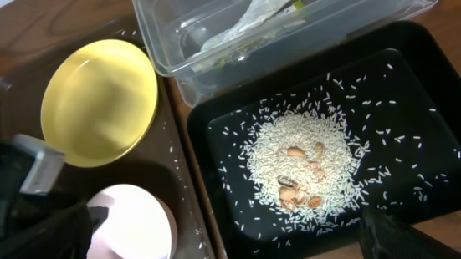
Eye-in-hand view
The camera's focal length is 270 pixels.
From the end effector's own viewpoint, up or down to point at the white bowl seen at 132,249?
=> down
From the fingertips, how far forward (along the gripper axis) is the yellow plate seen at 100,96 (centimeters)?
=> 30.3 centimeters
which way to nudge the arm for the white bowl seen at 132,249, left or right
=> left
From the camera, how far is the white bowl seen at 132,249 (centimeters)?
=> 33.0 centimeters
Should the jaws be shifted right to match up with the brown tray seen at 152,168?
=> nope
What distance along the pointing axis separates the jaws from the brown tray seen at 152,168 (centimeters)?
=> 22.5 centimeters
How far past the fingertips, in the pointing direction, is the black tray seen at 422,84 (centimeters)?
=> 21.7 centimeters
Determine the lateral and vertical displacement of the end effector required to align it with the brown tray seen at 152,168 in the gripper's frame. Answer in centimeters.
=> 9.0 centimeters to the left, 11.9 centimeters down
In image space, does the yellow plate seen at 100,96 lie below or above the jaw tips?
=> above
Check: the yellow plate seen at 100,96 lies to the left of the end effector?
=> yep
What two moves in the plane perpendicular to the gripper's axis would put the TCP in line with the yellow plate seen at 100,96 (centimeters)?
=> 17.7 centimeters to the left, 4.7 centimeters down
